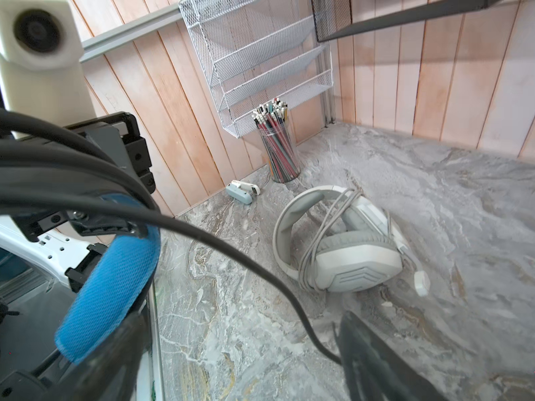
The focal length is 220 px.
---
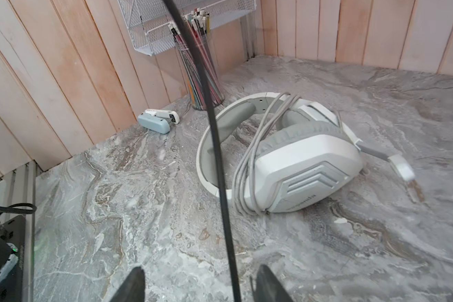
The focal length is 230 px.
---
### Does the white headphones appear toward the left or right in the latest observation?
right

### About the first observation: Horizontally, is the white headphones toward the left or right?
right

